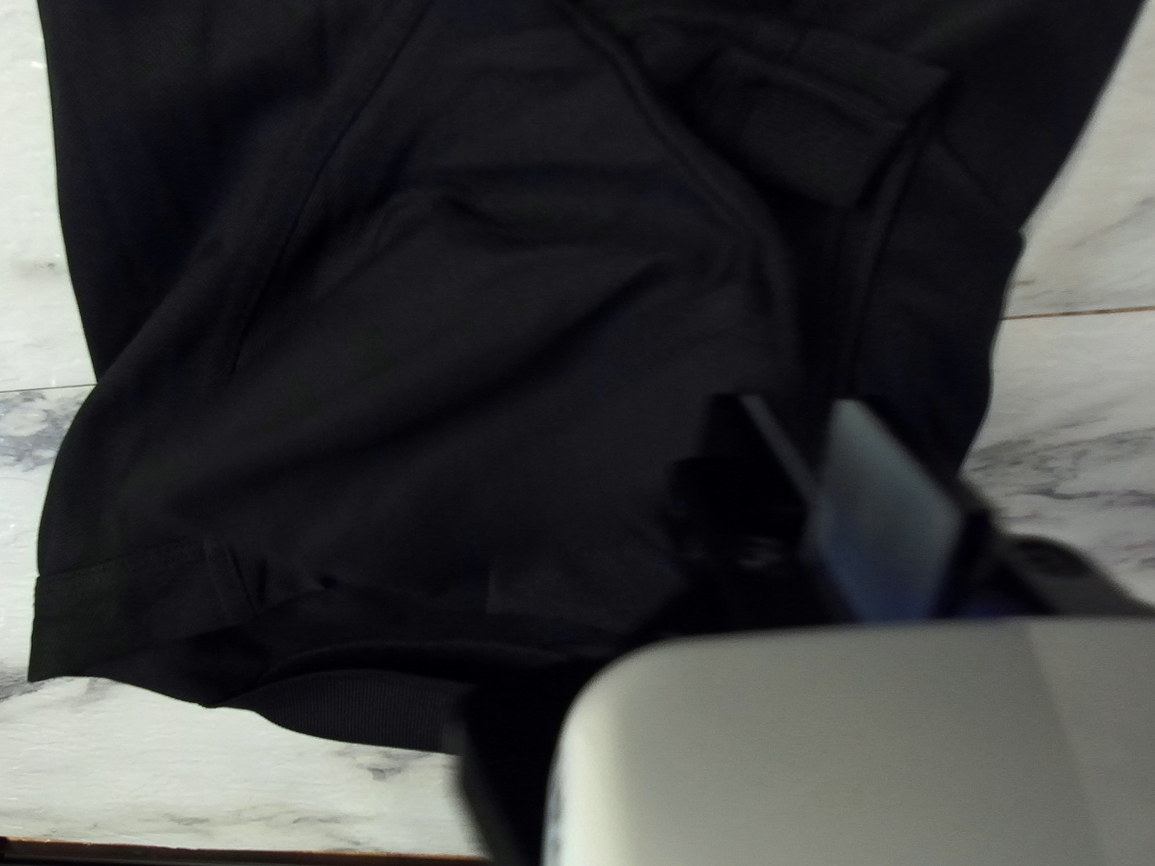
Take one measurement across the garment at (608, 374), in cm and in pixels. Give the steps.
Physical size ≈ 24.3 cm
Edges: (97, 374), (986, 374)
Size in pixels = 986 - 97 = 889 px
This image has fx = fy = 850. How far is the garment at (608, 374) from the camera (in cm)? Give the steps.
Distance from the camera = focal length * physical size / size in pixels = 850 * 24.3 / 889 = 23.2 cm
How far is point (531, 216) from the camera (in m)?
0.212
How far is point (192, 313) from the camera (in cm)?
23.6
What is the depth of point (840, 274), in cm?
20.6
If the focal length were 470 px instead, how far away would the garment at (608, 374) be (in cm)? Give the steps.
Distance from the camera = focal length * physical size / size in pixels = 470 * 24.3 / 889 = 12.8 cm
